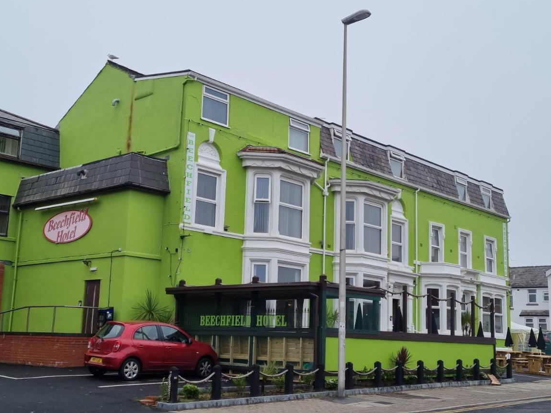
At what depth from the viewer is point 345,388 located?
17.4 metres

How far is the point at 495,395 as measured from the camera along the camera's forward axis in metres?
18.6

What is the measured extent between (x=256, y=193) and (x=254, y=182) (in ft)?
1.34

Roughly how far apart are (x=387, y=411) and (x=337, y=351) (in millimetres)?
3914

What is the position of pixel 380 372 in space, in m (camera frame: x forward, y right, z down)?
(18.49, 2.93, 4.65)

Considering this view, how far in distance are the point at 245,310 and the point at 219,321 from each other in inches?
37.9

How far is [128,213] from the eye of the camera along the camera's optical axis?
21.0 meters

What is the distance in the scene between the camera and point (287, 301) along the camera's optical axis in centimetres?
1855

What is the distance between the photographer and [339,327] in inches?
659

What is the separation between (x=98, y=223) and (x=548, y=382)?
1767cm

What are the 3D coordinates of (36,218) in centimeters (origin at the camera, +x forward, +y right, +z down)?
(2450, -880, 44)

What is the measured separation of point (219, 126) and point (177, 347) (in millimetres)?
8484

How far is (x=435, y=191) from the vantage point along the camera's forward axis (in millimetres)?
32576

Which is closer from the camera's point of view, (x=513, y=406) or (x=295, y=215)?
(x=513, y=406)

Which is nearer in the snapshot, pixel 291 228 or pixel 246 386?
pixel 246 386

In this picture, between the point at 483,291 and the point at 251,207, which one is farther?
the point at 483,291

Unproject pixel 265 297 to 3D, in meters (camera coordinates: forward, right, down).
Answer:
(19.16, -0.28, 2.64)

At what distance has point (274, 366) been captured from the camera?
56.6 ft

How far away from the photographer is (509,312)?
36941 millimetres

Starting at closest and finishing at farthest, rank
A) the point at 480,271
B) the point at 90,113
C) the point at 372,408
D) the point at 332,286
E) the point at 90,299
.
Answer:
the point at 372,408 → the point at 332,286 → the point at 90,299 → the point at 90,113 → the point at 480,271

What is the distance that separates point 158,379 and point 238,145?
9.15m

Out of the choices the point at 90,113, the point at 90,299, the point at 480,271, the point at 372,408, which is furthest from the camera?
the point at 480,271

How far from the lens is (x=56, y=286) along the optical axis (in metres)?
23.0
